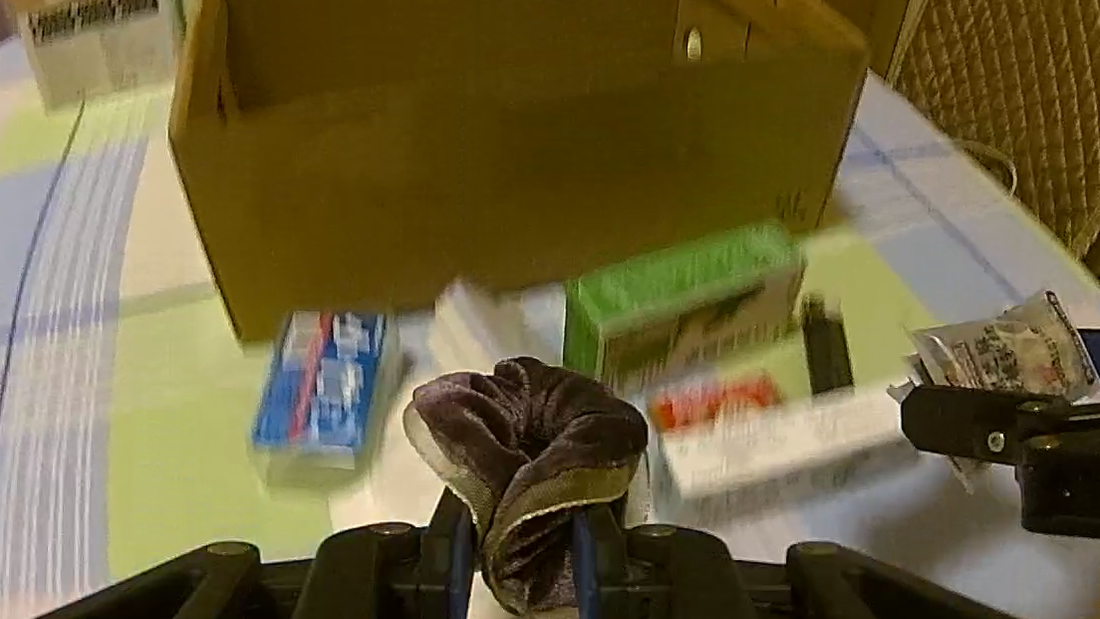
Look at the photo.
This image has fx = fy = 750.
A gripper closing on the green box @ <644, 319> needs an opening of about 6 centimetres.
Measured in 3D, the distance from the green box @ <644, 319> to the brown scrunchie @ <533, 441> is 17 centimetres.
